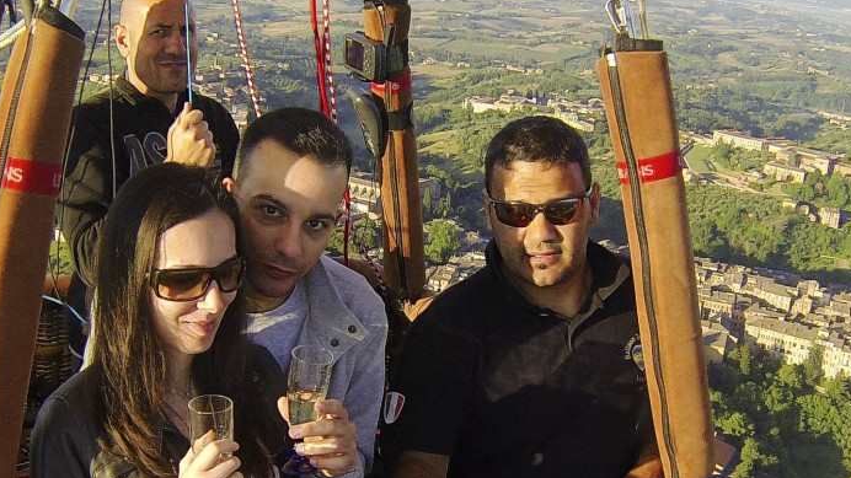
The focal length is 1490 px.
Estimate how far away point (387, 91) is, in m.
3.390
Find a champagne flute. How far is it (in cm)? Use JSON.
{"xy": [217, 429], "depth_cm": 192.7}
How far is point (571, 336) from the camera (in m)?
2.625
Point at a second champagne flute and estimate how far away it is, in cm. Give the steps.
Pixel: (305, 391)
Edges: (295, 472), (312, 347)
Span in the image = √((312 − 295)² + (472 − 347)²) = 126 px
Actual span ≈ 18.2 cm
Distance from the camera = focal length × actual span ÷ span in the image = 1490 × 18.2 ÷ 126 = 215.2 cm
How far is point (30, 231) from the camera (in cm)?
181.2
